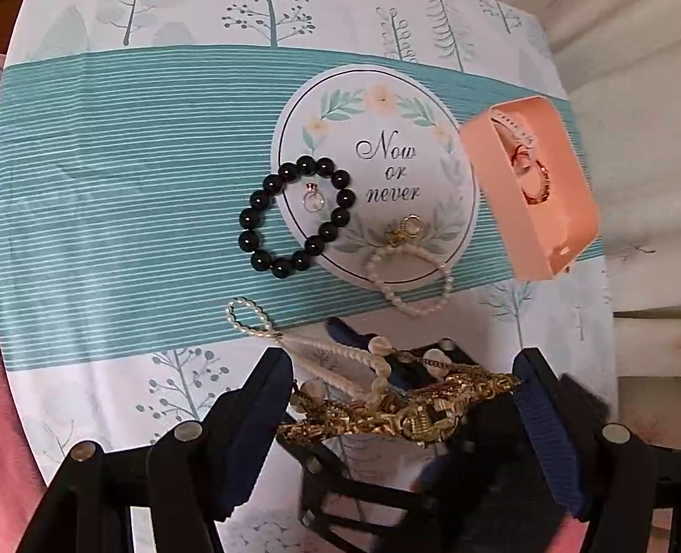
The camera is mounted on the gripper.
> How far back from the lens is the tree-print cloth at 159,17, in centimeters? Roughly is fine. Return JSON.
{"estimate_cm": 25}
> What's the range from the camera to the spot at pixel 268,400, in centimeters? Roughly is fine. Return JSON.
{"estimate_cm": 10}
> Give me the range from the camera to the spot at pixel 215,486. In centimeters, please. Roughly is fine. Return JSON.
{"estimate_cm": 7}
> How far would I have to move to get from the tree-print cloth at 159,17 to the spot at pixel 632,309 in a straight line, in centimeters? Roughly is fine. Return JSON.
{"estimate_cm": 65}
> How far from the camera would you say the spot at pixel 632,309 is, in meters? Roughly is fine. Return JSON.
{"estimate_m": 0.44}
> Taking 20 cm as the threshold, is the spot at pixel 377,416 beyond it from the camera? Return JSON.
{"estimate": false}
